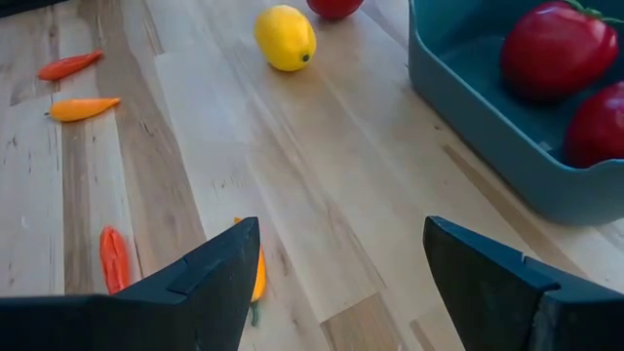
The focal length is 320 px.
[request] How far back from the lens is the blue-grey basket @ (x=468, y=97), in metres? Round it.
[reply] 0.20 metres, roughly.
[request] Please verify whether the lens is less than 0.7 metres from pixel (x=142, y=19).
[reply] Yes
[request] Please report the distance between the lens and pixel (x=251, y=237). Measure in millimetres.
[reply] I'd estimate 91 millimetres.
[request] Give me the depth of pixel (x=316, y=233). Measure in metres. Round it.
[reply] The camera is 0.20 metres from pixel (x=316, y=233).
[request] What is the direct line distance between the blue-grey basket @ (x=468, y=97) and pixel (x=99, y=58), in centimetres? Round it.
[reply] Just about 35 centimetres.
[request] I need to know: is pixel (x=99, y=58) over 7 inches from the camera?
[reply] Yes
